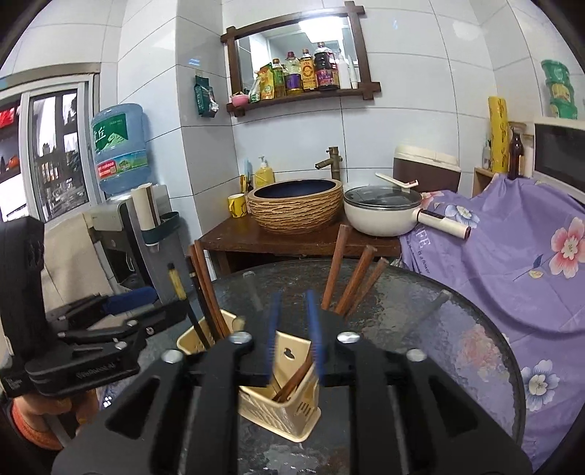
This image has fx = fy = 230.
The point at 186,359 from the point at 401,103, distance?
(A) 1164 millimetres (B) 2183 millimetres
(A)
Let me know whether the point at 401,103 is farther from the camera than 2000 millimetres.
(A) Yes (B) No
(B)
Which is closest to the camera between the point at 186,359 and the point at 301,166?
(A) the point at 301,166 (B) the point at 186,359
(B)
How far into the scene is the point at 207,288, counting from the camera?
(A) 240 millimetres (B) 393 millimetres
(A)
